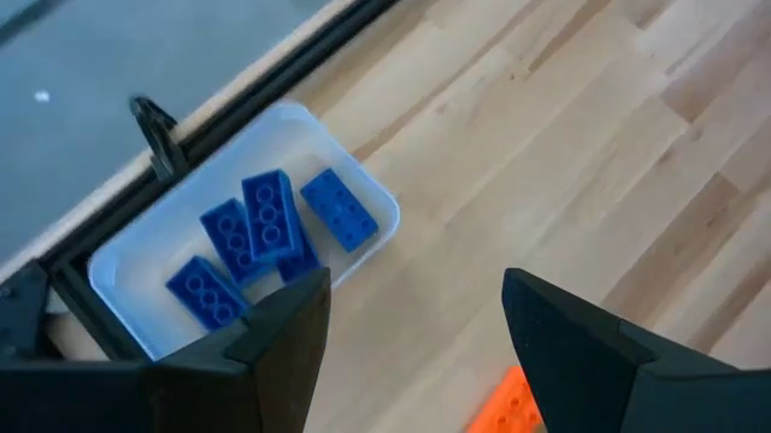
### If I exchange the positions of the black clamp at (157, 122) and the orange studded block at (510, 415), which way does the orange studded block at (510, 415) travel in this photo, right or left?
left

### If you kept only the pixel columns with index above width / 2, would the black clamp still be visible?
no

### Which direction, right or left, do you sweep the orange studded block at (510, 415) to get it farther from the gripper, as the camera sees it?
right

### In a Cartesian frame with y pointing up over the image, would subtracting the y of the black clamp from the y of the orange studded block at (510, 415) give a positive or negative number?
negative

